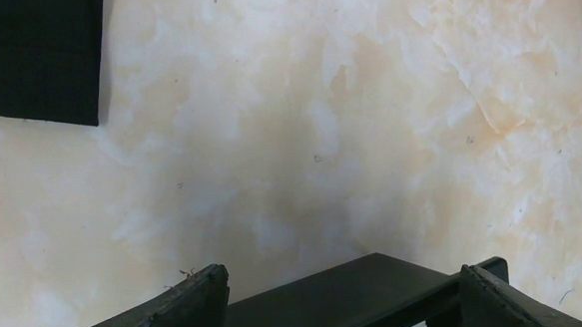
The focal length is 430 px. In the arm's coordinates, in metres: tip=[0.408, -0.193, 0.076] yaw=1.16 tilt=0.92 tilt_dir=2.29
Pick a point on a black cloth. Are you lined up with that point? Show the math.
Black cloth: pixel (4, 34)
Where the gripper would land if lowered vertically: (278, 255)
Offset right in the image ≈ -0.098 m
Offset up in the image ≈ 0.080 m
Image right, in the arm's axes = (cos(yaw), sin(yaw)) = (cos(1.16), sin(1.16)) = (0.399, 0.917)
Image up, in the arm's axes = (-sin(yaw), cos(yaw)) = (-0.917, 0.399)
Move = offset right · image right + offset up · image up = -0.098 · (0.399, 0.917) + 0.080 · (-0.917, 0.399) = (-0.112, -0.058) m
New position = tip + move = (0.408, -0.193) + (-0.112, -0.058) = (0.296, -0.251) m
Distance to move = √((-0.112)² + (-0.058)²) = 0.126 m
Lined up (within 0.02 m)? 0.126 ≥ 0.02, so no
